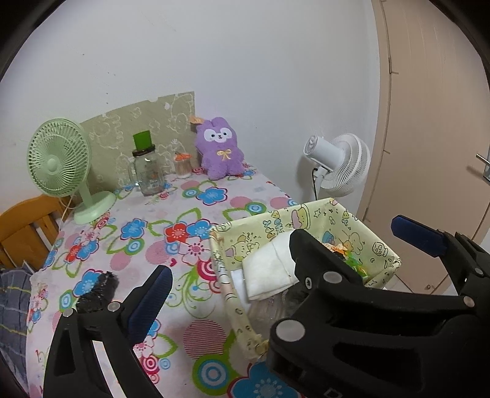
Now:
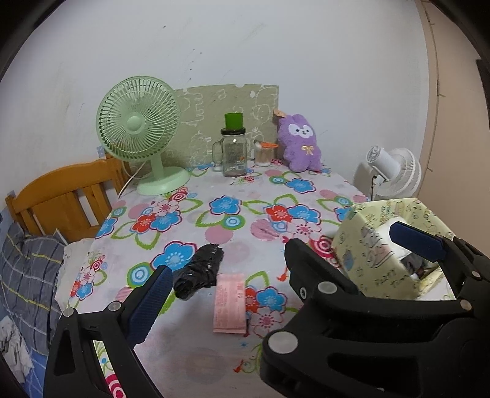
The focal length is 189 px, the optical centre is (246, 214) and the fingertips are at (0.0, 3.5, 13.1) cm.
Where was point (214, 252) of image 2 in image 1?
[106, 280]
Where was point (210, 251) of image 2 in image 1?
[103, 280]
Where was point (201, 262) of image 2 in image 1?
[96, 290]
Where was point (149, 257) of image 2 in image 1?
[73, 284]
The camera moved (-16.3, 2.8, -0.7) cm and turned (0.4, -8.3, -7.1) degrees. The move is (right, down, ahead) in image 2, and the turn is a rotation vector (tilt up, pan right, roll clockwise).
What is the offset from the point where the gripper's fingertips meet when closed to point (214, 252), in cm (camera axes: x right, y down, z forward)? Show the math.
In image 1: (106, 280)
Lens distortion: too large to triangulate
Depth by eye: about 27.4 cm
Right of the camera: about -4.8 cm
Down from the camera: about 5.7 cm
From the fingertips = (right, down, depth) - fingertips = (-4.8, 5.7, 27.4) - (0.0, 3.5, 13.1) = (-4.8, 2.2, 14.3) cm
Between the fingers? no
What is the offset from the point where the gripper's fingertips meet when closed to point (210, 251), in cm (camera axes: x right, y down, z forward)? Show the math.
In image 1: (103, 280)
Lens distortion: too large to triangulate
Depth by eye: about 27.4 cm
Right of the camera: about -5.4 cm
Down from the camera: about 5.6 cm
From the fingertips = (right, down, depth) - fingertips = (-5.4, 5.6, 27.4) - (0.0, 3.5, 13.1) = (-5.4, 2.1, 14.3) cm
Between the fingers? no
